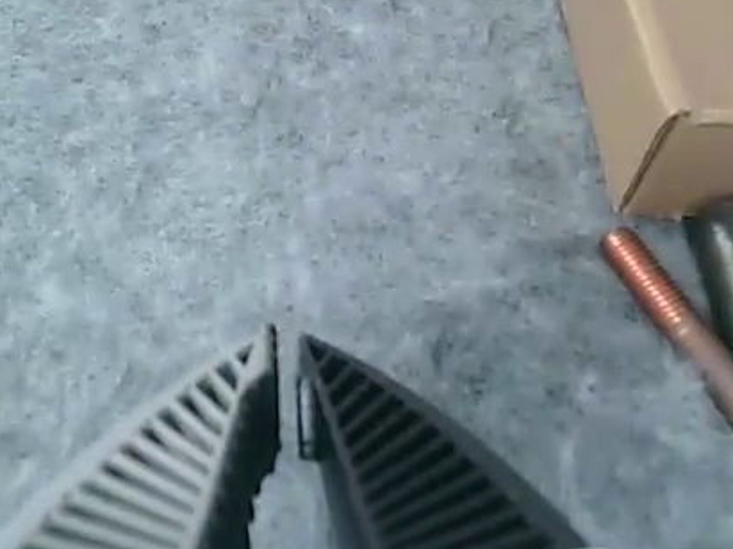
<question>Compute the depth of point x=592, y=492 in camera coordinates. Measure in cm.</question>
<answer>16.5</answer>
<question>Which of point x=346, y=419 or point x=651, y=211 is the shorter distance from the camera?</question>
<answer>point x=346, y=419</answer>
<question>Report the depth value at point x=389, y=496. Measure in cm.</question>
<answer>9.6</answer>
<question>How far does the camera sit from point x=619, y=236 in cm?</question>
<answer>18.1</answer>
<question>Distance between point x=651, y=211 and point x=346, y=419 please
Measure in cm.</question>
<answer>11.1</answer>
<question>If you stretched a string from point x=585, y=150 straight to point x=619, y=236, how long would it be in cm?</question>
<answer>2.9</answer>
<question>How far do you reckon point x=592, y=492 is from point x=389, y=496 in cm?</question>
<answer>8.3</answer>
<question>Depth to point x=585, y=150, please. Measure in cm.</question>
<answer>19.9</answer>
